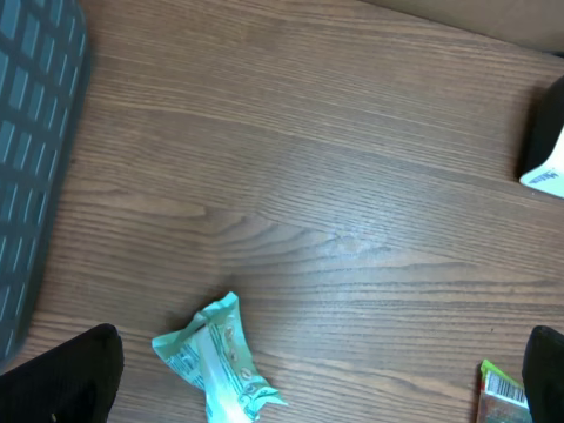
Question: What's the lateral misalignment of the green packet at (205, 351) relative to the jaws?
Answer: About 9.2 centimeters to the left.

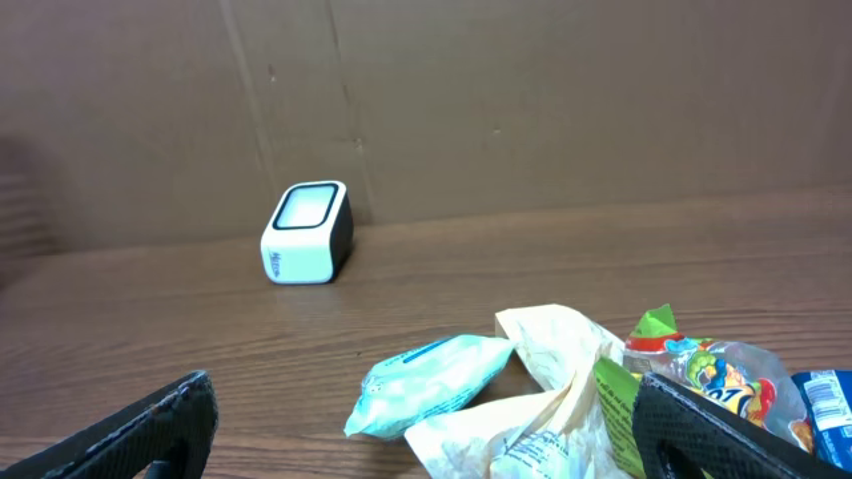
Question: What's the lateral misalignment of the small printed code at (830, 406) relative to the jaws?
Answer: About 22.8 centimeters to the right.

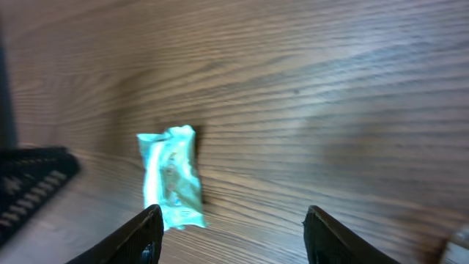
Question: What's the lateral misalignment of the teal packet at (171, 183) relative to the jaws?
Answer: About 7.0 centimeters to the left.

